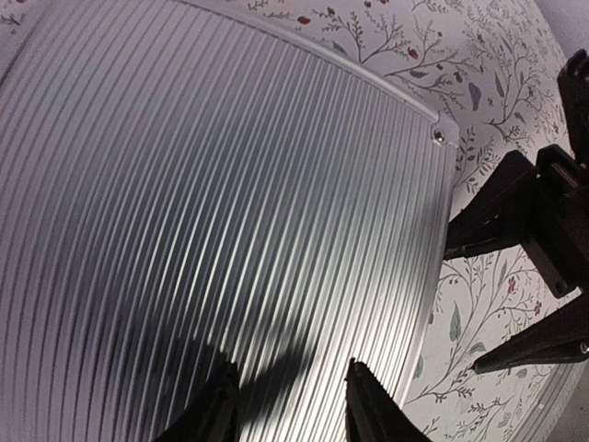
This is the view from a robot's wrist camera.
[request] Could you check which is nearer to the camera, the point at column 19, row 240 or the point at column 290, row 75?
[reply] point at column 19, row 240
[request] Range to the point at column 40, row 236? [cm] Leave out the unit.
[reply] 7.7
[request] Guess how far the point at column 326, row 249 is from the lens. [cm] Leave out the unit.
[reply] 10.8
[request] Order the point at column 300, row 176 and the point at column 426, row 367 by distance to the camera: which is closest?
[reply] point at column 300, row 176
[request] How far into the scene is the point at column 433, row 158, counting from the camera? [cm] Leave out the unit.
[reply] 12.9
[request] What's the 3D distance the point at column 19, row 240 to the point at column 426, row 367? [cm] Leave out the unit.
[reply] 24.5
